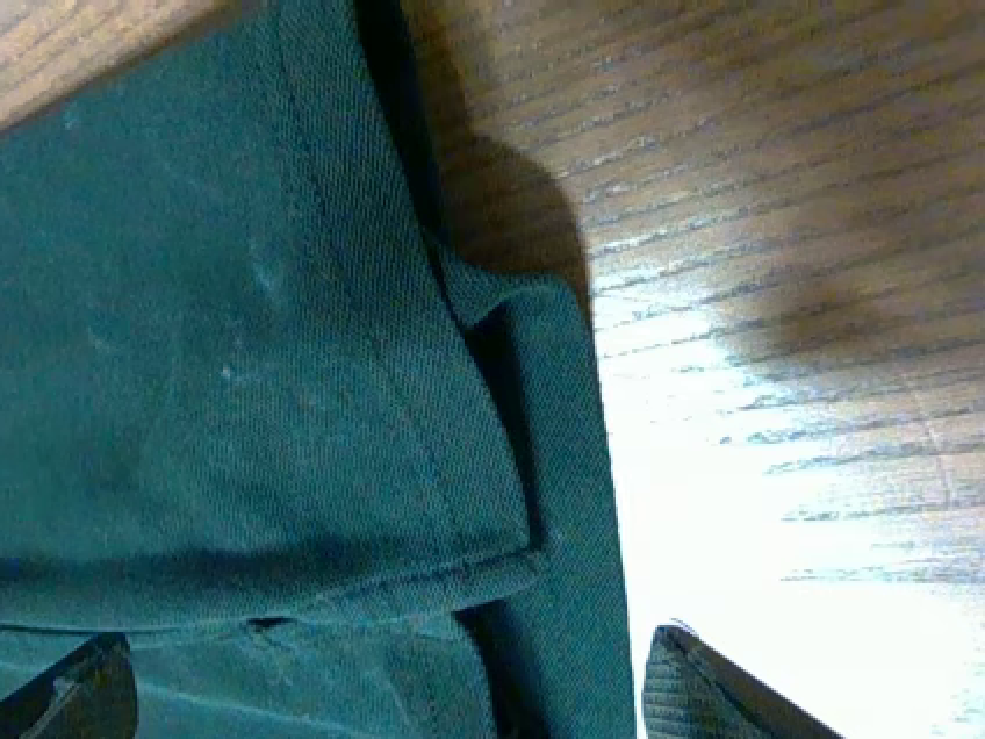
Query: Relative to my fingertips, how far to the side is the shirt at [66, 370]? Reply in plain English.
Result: Seen from the wrist camera, the shirt at [66, 370] is offset from the fingertips by 81 mm to the left.
